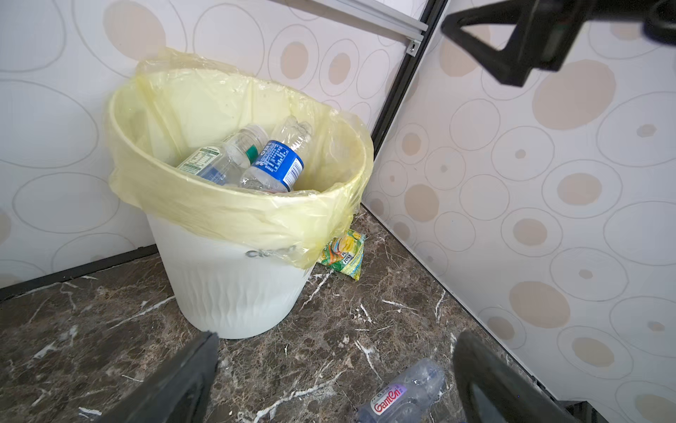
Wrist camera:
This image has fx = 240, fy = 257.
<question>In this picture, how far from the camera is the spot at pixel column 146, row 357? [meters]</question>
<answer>0.328</answer>
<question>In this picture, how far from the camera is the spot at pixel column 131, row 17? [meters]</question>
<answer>0.270</answer>
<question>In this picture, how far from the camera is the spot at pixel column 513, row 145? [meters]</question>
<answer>0.494</answer>
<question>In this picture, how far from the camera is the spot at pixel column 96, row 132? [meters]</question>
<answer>0.316</answer>
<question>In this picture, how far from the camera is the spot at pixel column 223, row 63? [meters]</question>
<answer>0.335</answer>
